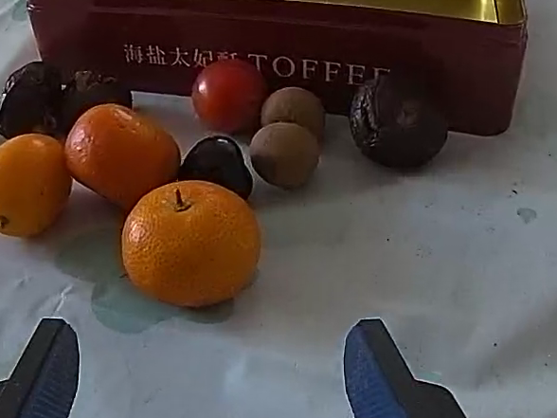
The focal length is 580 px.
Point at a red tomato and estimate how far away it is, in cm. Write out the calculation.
Position in the image: (226, 91)
Edges: (195, 84), (261, 105)
Size in pixels = sqrt((261 - 195)^2 + (105 - 84)^2) = 69 px
Real size ≈ 2.8 cm
Depth = focal length * real size / size in pixels = 580 * 2.8 / 69 = 23.5 cm
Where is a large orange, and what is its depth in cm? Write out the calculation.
Position in the image: (190, 245)
Edges: (121, 243), (260, 243)
Size in pixels = 260 - 121 = 139 px
Real size ≈ 4.1 cm
Depth = focal length * real size / size in pixels = 580 * 4.1 / 139 = 17.1 cm
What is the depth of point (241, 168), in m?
0.201
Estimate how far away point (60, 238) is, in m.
0.208
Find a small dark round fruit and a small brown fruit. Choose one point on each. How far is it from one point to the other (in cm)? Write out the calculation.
Small dark round fruit: pixel (395, 121), depth ≈ 20.5 cm
Small brown fruit: pixel (285, 151), depth ≈ 20.6 cm
Difference in the image plane ≈ 4.2 cm
Depth difference = 20.6 - 20.5 = 0.1 cm
Straight-line distance = sqrt(difference in the image plane^2 + depth difference^2) = sqrt(4.2^2 + 0.1^2) = 4.2 cm
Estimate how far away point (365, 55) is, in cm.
22.4
